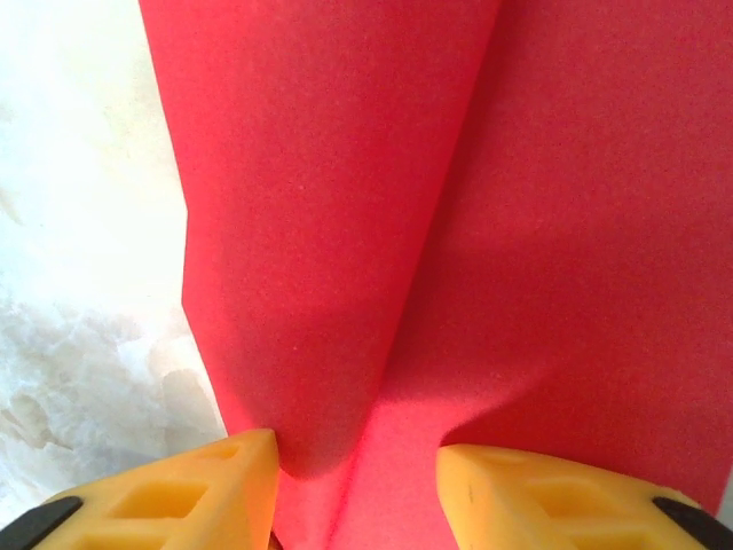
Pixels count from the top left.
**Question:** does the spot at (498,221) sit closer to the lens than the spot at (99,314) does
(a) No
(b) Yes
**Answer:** (b) Yes

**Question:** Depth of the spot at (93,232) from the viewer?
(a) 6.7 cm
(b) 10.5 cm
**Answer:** (b) 10.5 cm

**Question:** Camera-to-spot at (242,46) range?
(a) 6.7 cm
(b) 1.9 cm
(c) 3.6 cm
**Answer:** (a) 6.7 cm

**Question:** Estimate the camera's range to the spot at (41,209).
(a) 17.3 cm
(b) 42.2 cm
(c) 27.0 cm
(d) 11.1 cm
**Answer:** (d) 11.1 cm

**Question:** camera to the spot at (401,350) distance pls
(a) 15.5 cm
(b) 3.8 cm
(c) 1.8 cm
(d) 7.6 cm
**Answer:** (d) 7.6 cm

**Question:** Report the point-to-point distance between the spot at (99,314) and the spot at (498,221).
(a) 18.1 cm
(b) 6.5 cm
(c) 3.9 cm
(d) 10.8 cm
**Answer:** (d) 10.8 cm

